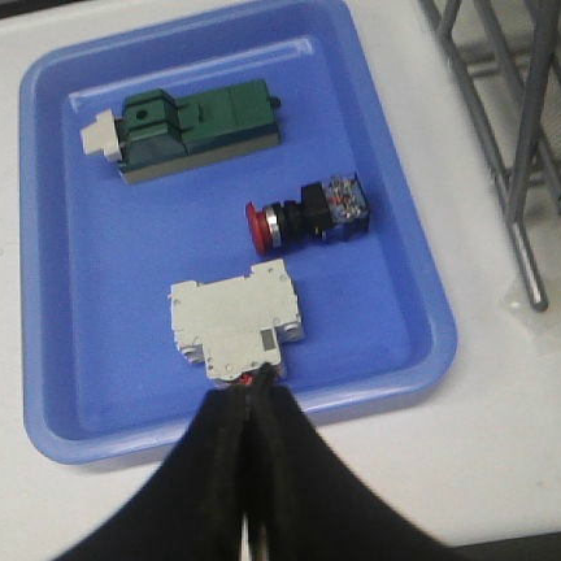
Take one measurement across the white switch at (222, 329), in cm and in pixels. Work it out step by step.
Actual size ≈ 7.4 cm
Endpoints: (176, 341), (298, 311)
Size in pixels = √((298 - 176)² + (341 - 311)²) = 126 px
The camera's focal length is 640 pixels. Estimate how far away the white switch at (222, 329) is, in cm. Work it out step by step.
Distance = focal length × actual size / size in pixels = 640 × 7.4 / 126 = 37.6 cm
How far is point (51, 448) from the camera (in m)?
0.369
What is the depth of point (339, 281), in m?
0.413
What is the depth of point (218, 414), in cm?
10.7
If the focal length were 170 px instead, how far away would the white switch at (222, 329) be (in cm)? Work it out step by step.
Distance = focal length × actual size / size in pixels = 170 × 7.4 / 126 = 10.0 cm
